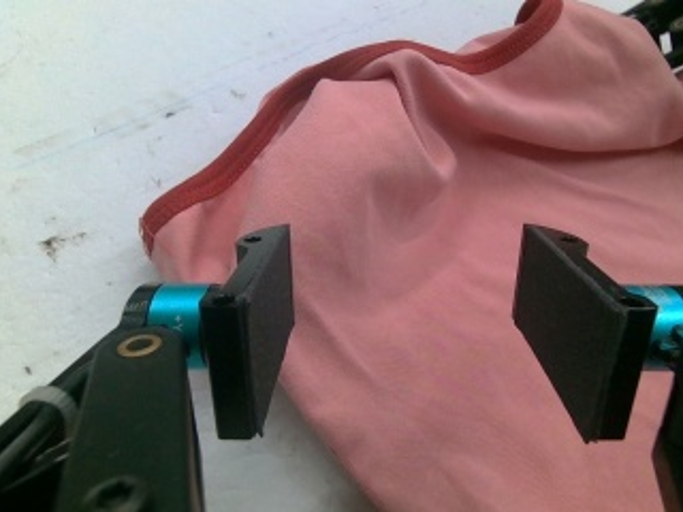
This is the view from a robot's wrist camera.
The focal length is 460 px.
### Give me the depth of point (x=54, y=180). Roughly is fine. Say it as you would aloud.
seventeen centimetres

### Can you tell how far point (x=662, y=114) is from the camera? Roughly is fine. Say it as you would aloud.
twenty-one centimetres

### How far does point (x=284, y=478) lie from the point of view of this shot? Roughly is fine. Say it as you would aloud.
twelve centimetres

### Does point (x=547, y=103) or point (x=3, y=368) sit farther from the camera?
point (x=547, y=103)

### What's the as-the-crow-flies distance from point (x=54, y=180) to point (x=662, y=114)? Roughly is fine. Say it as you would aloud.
twenty-six centimetres

